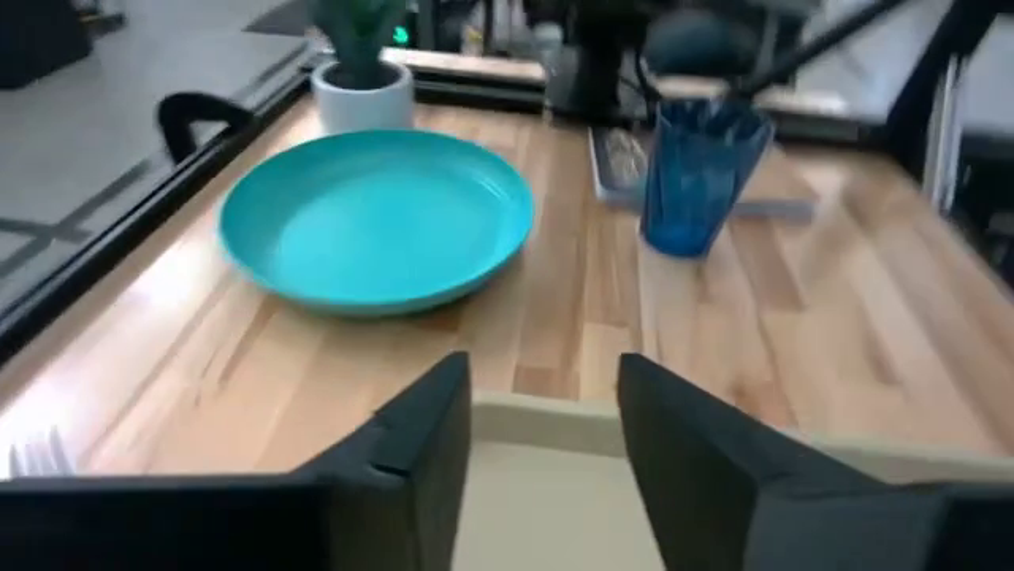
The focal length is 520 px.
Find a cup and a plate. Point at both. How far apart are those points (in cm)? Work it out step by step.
Cup: at (697, 175), depth ≈ 39.3 cm
Plate: at (377, 221), depth ≈ 44.4 cm
Offset across the image ≈ 26.0 cm
Depth offset = 44.4 - 39.3 = 5.1 cm
Total distance = √(offset across the image² + depth offset²) = √(26.0² + 5.1²) = 26.5 cm
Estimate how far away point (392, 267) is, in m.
0.401
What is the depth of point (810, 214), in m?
0.500
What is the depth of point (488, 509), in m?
0.267
